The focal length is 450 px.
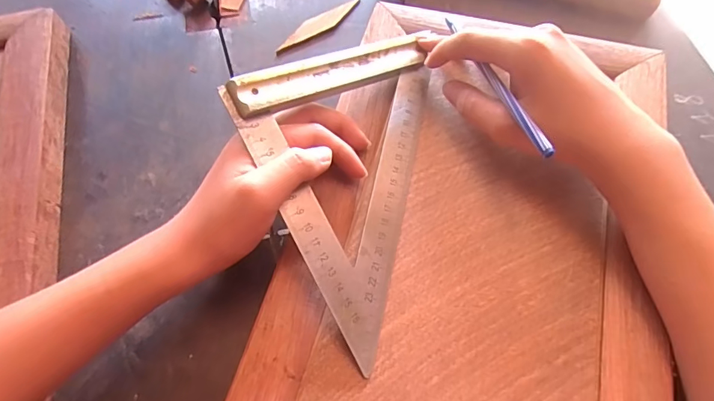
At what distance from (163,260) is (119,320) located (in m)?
0.042

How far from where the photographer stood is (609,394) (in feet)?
0.812

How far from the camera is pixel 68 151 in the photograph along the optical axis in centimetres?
36.6

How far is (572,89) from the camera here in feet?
0.874

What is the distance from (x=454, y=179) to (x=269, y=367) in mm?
171

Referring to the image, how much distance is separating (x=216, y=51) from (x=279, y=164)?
0.217 m

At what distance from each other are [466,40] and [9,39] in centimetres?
38.7

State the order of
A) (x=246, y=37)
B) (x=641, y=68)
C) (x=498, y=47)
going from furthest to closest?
(x=246, y=37)
(x=641, y=68)
(x=498, y=47)

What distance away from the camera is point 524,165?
313 mm

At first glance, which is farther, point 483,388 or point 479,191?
point 479,191

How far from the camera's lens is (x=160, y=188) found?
1.139 ft

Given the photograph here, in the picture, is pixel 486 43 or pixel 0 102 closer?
pixel 486 43

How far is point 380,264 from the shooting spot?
0.280 m

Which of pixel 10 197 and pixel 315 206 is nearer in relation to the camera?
pixel 315 206

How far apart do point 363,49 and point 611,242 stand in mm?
214

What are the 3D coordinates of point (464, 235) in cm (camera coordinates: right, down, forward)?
(7.0, 2.3, 29.2)

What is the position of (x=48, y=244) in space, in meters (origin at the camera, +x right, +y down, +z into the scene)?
(-0.217, 0.031, 0.315)

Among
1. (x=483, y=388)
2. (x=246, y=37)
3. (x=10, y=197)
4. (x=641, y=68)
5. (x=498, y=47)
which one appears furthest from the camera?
(x=246, y=37)

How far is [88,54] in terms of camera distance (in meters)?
0.418

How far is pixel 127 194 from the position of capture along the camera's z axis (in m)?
0.344

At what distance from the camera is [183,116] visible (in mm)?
378

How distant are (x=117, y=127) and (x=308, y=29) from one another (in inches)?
7.41

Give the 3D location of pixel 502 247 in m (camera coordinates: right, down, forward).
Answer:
(0.094, 0.030, 0.288)
